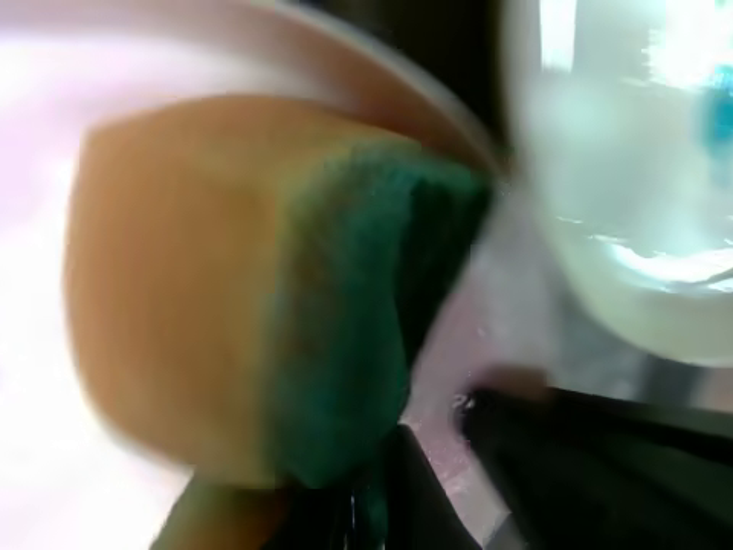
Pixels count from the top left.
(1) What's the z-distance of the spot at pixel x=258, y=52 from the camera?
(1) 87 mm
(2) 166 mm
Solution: 1
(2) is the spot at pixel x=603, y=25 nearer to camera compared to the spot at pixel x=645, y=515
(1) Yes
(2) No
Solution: 2
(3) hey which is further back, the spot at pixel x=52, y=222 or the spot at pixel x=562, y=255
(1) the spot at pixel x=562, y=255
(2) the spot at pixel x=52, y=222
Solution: 1
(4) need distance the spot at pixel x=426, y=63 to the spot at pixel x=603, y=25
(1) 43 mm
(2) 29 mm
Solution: 1
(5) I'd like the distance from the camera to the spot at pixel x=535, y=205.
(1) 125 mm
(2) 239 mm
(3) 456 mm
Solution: 1
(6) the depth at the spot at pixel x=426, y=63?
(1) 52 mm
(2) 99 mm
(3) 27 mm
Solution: 2
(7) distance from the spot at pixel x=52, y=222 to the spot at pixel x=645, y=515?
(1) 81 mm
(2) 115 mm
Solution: 2
